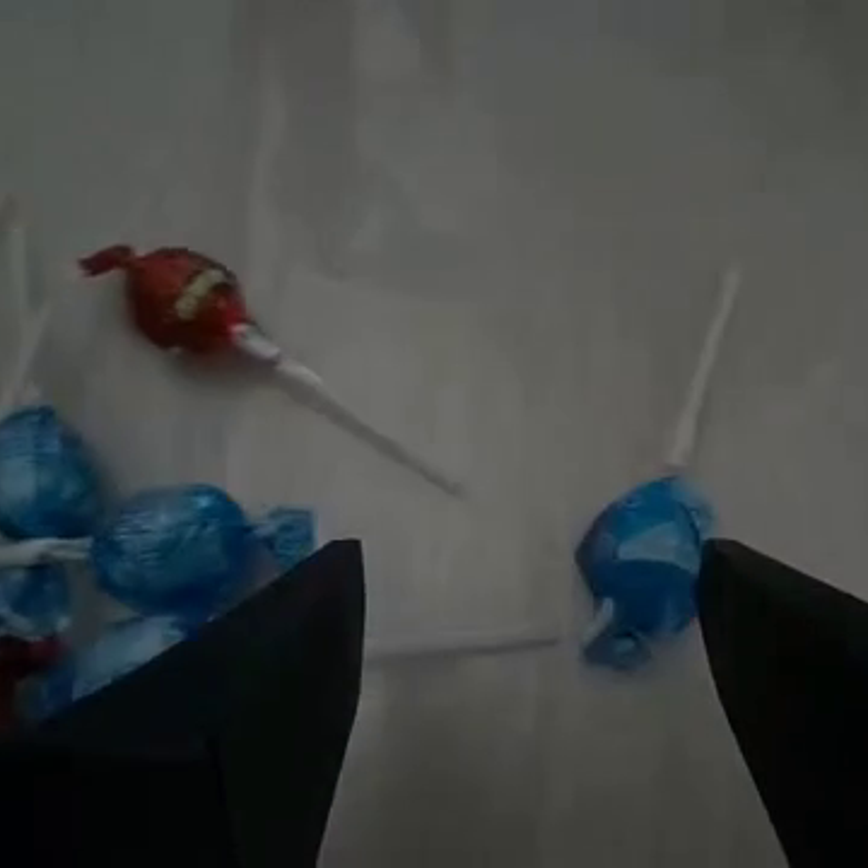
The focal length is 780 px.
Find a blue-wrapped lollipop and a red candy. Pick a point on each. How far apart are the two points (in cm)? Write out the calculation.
Blue-wrapped lollipop: at (37, 481), depth ≈ 13.7 cm
Red candy: at (182, 285), depth ≈ 15.4 cm
Gap in the image plane ≈ 4.2 cm
Depth gap = 15.4 - 13.7 = 1.7 cm
Straight-line distance = sqrt(gap in the image plane^2 + depth gap^2) = sqrt(4.2^2 + 1.7^2) = 4.5 cm
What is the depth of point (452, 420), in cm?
15.6
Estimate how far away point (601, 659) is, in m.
0.137
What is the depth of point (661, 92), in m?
0.189
